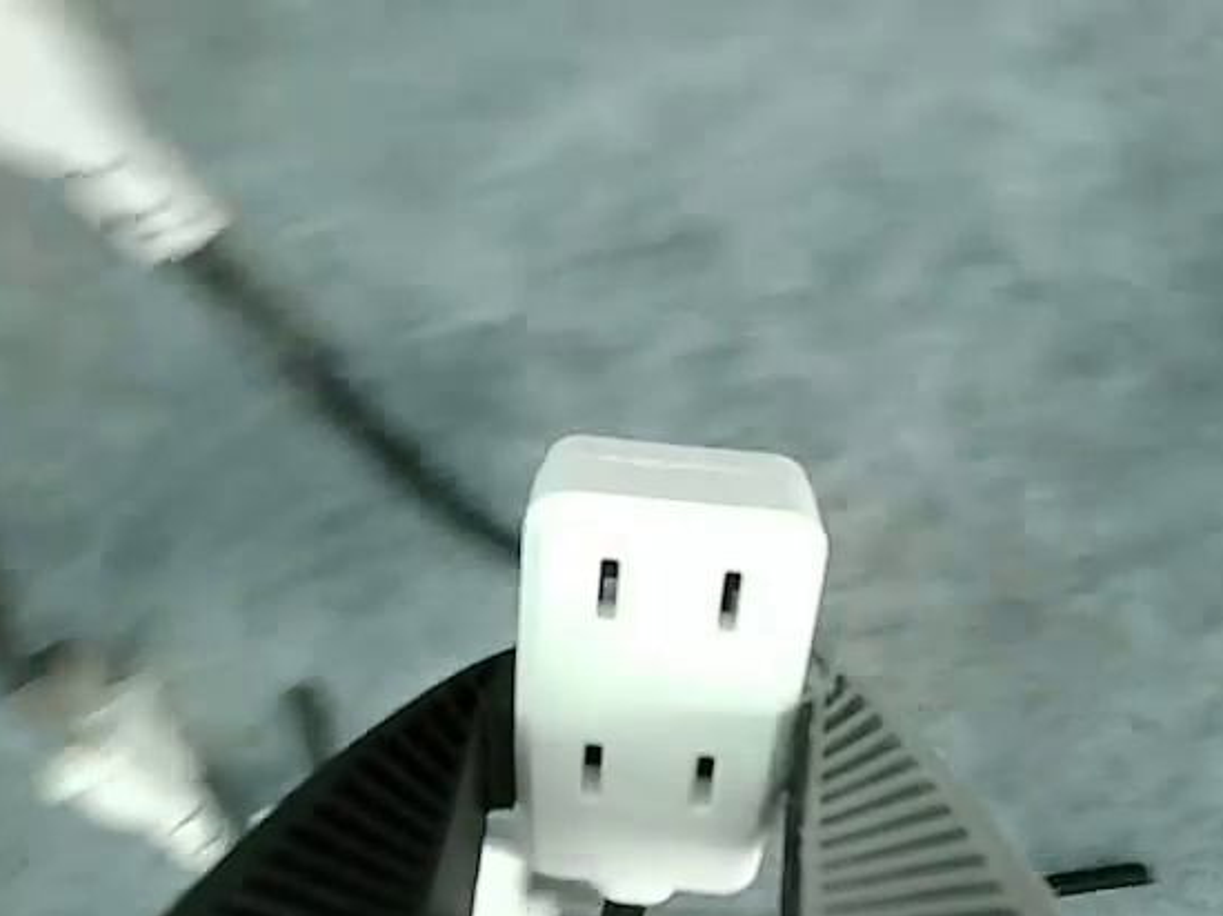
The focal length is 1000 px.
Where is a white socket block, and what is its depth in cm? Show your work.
Pixel: (674, 561)
Edges: (517, 661), (800, 688)
Apparent size = sqrt((800 - 517)**2 + (688 - 661)**2) = 284 px
True size ~ 3.1 cm
Distance from the camera = focal length * true size / apparent size = 1000 * 3.1 / 284 = 10.9 cm
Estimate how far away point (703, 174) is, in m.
0.139
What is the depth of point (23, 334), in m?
0.150
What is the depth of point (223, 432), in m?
0.158
